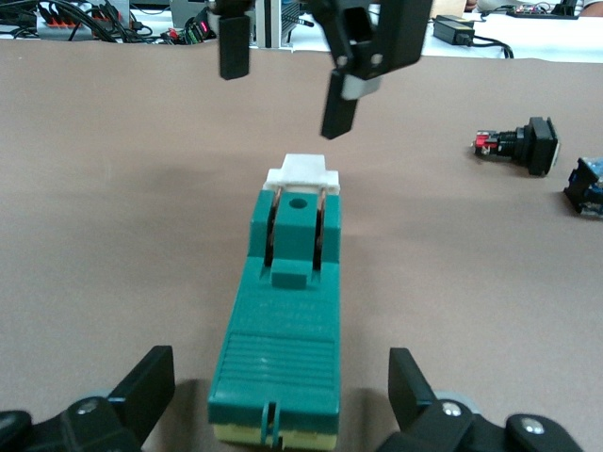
lens-to-white handle at (302,172) distance (cm): 19.9
lens-to-pixel (399,191) distance (cm): 27.9
lens-to-pixel (85,292) distance (cm): 18.9
lens-to-pixel (78,102) distance (cm): 40.2
lens-to-switch at (282,326) distance (cm): 14.0
lens-to-pixel (294,376) distance (cm): 12.5
distance between pixel (78,102) and the white handle at (302,172) (cm): 34.1
pixel (510,218) camera distance (cm): 25.5
